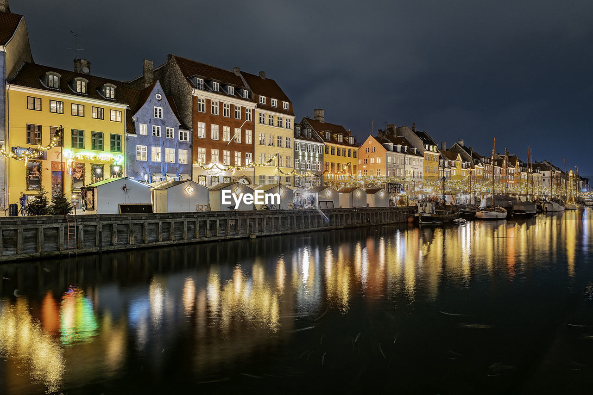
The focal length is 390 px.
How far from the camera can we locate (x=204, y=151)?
45406 millimetres

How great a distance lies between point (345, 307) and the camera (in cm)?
1354

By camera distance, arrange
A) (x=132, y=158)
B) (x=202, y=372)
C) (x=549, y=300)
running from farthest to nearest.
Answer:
(x=132, y=158) > (x=549, y=300) > (x=202, y=372)

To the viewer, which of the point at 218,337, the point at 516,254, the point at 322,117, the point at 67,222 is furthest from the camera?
the point at 322,117

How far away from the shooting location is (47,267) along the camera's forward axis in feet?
63.9

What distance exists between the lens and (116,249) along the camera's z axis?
950 inches

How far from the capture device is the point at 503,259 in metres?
24.4

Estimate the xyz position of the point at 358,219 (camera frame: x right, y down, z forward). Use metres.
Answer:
(7.53, 2.72, 47.25)

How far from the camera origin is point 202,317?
12422mm

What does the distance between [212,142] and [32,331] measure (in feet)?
121

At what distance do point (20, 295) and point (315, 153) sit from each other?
50656 millimetres

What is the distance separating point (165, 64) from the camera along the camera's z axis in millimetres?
48281

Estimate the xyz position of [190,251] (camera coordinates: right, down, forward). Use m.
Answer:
(-6.91, 3.54, 25.39)

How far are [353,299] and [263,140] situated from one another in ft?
132

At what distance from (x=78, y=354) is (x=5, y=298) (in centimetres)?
716

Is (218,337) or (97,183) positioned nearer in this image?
(218,337)

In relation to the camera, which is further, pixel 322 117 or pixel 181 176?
pixel 322 117

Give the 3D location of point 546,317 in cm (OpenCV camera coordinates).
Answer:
(819, 395, 1278)

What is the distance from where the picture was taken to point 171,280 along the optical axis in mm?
17766

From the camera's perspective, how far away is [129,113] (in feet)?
135

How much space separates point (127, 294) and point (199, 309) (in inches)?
152

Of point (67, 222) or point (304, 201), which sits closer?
point (67, 222)

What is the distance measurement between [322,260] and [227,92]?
3177cm
